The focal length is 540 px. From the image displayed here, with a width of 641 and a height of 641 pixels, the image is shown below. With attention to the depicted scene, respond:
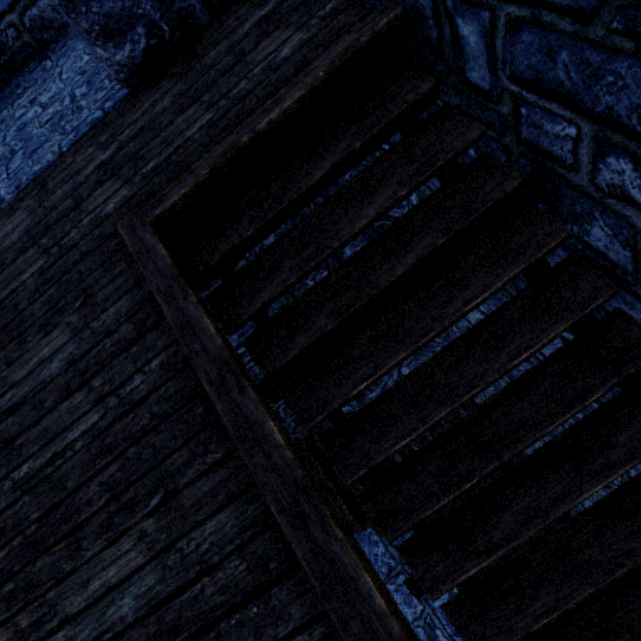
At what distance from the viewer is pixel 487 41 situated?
311 cm

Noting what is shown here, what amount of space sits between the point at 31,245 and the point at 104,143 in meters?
0.96

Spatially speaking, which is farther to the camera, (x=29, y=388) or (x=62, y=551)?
(x=29, y=388)

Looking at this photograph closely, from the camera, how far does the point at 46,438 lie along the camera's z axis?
2.67m

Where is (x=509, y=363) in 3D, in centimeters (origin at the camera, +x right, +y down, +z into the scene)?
(100, 25, 310)

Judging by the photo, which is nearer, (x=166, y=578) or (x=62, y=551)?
(x=166, y=578)

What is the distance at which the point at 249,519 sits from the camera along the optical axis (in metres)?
2.05

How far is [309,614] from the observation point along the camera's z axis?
5.87 ft

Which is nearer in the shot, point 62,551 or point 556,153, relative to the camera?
point 62,551

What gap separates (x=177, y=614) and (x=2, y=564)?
1.08m

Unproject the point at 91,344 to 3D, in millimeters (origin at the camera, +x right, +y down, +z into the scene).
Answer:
(-1322, 144, 2927)

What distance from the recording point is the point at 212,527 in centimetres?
208

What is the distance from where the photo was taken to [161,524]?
2.16m

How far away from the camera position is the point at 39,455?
262 centimetres

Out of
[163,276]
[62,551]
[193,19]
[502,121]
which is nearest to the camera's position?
[62,551]

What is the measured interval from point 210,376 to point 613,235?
237 centimetres

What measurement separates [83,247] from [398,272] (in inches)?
80.0

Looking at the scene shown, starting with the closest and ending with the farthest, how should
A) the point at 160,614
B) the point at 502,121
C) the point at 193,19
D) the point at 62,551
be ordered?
the point at 160,614 < the point at 62,551 < the point at 502,121 < the point at 193,19

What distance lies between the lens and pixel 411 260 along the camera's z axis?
319 cm

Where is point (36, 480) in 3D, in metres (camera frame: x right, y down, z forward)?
(-1.48, 0.83, 2.55)

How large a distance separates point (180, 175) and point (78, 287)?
3.17 feet

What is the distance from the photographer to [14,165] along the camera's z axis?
177 inches

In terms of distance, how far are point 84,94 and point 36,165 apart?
77 cm
